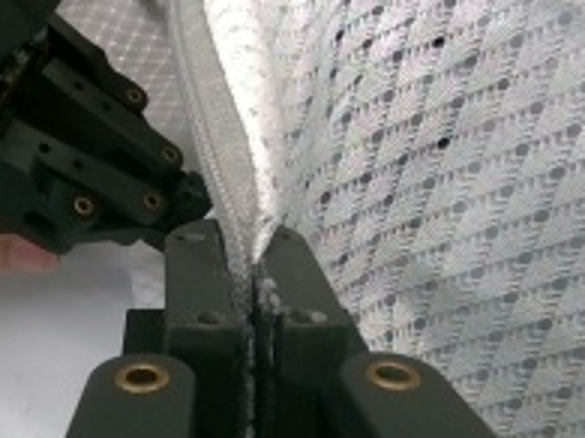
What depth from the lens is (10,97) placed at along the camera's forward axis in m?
0.17

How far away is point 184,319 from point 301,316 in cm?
1.4

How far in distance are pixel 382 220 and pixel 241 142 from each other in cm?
8.2

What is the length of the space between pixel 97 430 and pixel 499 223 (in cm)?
13.5

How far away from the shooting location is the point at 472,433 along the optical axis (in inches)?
2.56

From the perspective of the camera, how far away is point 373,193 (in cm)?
18.2

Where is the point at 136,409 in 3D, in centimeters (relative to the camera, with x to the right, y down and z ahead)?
(-1.6, 1.9, 6.4)

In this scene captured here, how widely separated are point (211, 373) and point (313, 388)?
1.2 centimetres

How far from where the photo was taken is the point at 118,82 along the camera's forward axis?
20.4 cm

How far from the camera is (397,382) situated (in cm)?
7.3

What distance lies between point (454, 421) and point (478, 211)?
0.380 ft

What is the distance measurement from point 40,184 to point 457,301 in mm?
112

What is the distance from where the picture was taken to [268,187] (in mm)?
102

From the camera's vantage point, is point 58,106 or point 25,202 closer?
point 25,202

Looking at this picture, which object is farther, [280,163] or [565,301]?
[565,301]

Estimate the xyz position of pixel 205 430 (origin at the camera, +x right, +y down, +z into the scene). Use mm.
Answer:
(-10, 25, 76)

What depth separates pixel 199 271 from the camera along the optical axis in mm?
91

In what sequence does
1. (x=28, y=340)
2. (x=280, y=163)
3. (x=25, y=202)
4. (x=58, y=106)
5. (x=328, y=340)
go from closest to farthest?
(x=328, y=340), (x=280, y=163), (x=25, y=202), (x=58, y=106), (x=28, y=340)

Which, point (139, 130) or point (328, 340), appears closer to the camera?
point (328, 340)

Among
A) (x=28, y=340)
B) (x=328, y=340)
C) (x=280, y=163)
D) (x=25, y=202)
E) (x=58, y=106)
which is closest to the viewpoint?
(x=328, y=340)

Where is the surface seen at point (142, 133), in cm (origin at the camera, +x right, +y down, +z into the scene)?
(-4.6, -2.6, 19.6)

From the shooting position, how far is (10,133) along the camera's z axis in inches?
6.48

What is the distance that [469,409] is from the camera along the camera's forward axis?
6.9 cm
